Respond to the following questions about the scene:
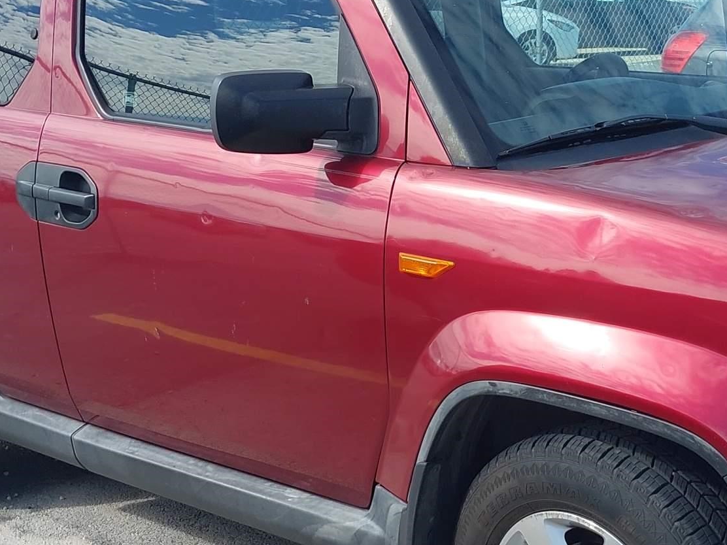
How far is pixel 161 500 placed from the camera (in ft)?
15.8

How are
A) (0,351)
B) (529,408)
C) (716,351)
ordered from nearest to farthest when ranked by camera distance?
(716,351)
(529,408)
(0,351)

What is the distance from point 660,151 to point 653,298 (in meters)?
0.64

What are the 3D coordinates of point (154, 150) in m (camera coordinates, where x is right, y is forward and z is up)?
(-0.51, 3.62, 0.30)

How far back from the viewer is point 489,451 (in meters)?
3.13

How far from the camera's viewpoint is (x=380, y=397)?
317 centimetres

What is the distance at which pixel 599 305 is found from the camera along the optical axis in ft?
8.83

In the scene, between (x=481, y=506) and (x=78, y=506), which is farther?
(x=78, y=506)

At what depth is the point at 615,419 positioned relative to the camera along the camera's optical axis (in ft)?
8.69

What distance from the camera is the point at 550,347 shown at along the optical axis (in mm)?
2741

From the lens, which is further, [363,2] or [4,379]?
[4,379]

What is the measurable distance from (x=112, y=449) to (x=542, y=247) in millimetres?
1649

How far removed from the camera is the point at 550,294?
2767 mm

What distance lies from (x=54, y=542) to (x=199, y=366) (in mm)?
1225

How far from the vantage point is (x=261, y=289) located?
3.36m

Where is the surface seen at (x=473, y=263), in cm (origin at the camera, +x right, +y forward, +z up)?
(22, 290, 2)

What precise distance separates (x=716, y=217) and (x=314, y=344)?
3.39 ft

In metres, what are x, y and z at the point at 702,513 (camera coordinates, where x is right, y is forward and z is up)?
(0.62, 2.57, -0.44)

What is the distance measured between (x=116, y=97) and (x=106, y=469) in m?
1.03

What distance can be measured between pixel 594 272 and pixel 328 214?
0.73 metres

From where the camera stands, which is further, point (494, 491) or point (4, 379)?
point (4, 379)

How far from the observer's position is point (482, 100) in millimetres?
3145

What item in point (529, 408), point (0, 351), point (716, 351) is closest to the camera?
point (716, 351)
